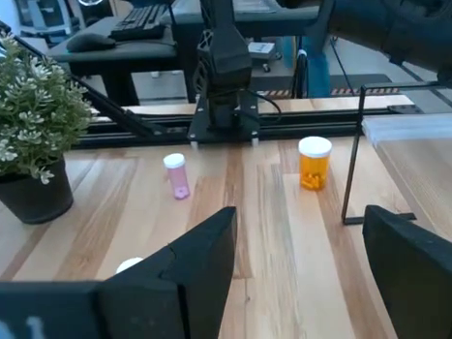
Query: how far to the pink bottle near column 174, row 161 from the fingertips
Result: 0.337 metres
Query: The small orange medicine bottle near column 314, row 146 right of the gripper?
Result: yes
Query: Determine the axial distance between the fingertips and the small orange medicine bottle near column 314, row 146.
Result: 0.318 metres
